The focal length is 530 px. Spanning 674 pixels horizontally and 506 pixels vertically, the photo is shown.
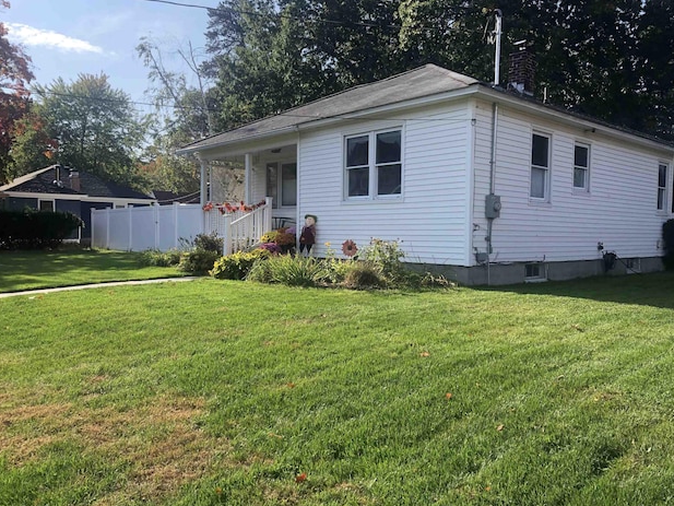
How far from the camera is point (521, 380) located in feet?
13.1

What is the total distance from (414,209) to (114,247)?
15.5 meters

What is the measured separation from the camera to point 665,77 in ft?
66.8

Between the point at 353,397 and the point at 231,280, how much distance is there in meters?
7.05

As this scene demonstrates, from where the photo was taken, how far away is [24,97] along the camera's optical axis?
24.9 metres

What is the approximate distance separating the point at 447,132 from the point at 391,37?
626 inches

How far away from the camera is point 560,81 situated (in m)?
21.4

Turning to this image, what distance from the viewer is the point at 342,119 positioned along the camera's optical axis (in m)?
11.7

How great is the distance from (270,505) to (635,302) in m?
7.35

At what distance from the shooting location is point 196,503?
245cm

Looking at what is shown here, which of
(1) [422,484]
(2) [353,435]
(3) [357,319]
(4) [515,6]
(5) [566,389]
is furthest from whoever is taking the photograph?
(4) [515,6]

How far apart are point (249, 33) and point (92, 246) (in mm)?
13486

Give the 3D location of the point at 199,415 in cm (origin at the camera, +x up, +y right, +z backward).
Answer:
(-107, -90, -345)

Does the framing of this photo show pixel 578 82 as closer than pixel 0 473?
No

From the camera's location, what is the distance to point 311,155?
12726mm

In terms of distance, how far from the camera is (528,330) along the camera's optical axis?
5678 millimetres

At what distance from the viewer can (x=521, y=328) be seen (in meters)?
5.80

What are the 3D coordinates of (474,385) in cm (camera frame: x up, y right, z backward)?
(-98, 102, -391)

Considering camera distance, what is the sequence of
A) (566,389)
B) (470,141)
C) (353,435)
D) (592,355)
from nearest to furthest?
(353,435) < (566,389) < (592,355) < (470,141)

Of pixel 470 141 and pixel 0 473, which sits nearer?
pixel 0 473

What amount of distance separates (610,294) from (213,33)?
123ft

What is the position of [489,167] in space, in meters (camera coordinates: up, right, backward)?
(1.60, 2.86, -9.85)
